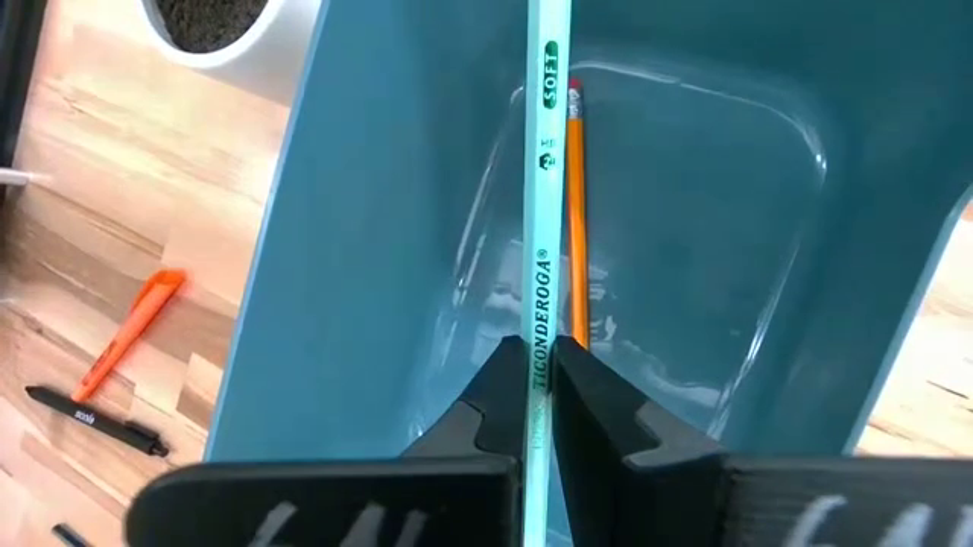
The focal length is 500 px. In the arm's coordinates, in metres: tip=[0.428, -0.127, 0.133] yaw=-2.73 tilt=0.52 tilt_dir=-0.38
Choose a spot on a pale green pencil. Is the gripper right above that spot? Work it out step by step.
Pale green pencil: pixel (541, 228)
Where the gripper would land: (625, 313)
Gap right in the picture ≈ 0.003 m
Gap up in the picture ≈ 0.027 m
Picture right, in the arm's axes = (cos(yaw), sin(yaw)) = (cos(-2.73), sin(-2.73)) = (-0.916, -0.400)
Picture up, in the arm's axes = (-sin(yaw), cos(yaw)) = (0.400, -0.916)
Move = gap right × picture right + gap up × picture up = 0.003 × (-0.916, -0.400) + 0.027 × (0.400, -0.916) = (0.008, -0.026) m
Goal = tip + move = (0.428, -0.127) + (0.008, -0.026) = (0.436, -0.153) m
Length of the move = √(0.008² + (-0.026)²) = 0.027 m
Lined up (within 0.02 m)? 0.027 ≥ 0.02, so no
